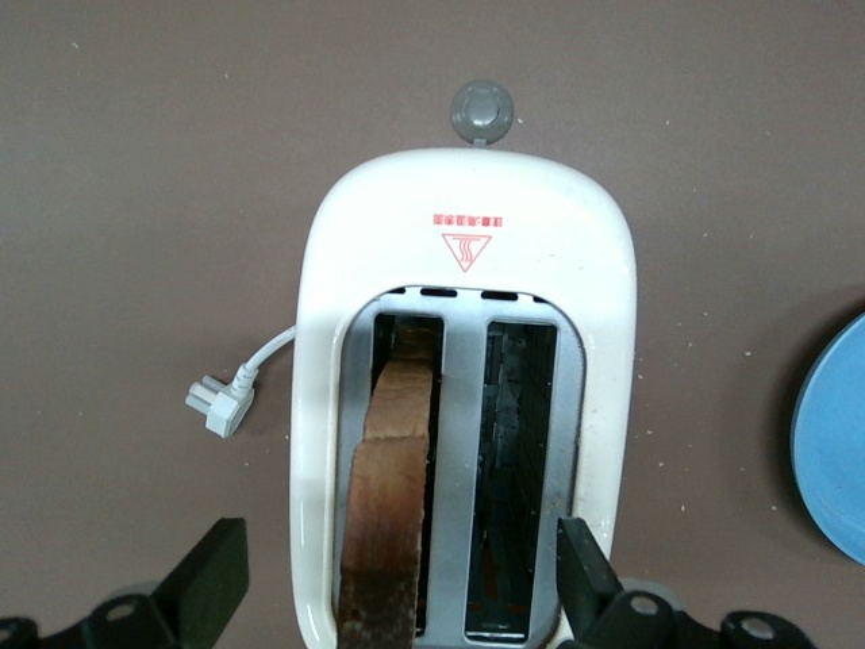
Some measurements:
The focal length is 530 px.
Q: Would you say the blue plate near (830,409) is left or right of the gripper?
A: right
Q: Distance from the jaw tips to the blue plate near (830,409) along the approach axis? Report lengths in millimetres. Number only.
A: 181
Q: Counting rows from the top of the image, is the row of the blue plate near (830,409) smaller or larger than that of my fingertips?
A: smaller
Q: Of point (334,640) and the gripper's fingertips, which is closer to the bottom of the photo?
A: point (334,640)
